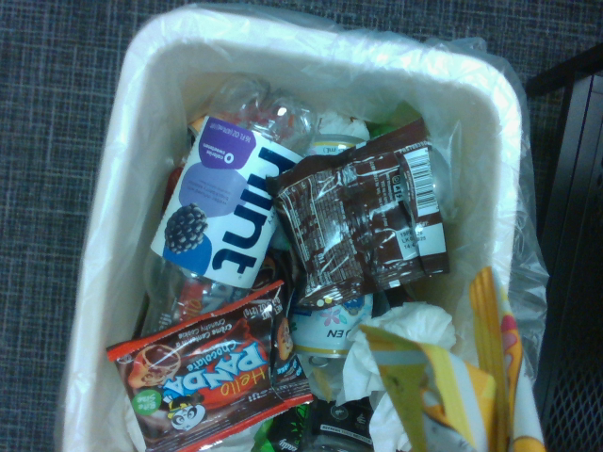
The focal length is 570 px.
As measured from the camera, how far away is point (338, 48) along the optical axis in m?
0.229

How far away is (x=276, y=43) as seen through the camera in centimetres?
22.7
